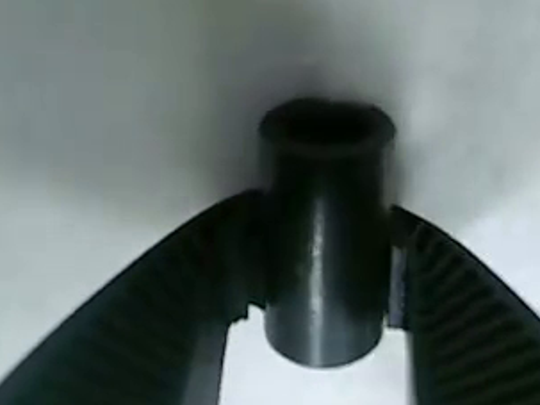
Side to side, the width of the black sleeve located at column 327, row 220 is about 0.7 inches.
The physical length of the black sleeve located at column 327, row 220 comes to roughly 1.6 inches.
Relative to the camera, the black sleeve located at column 327, row 220 sits at a depth of 4.4 inches.
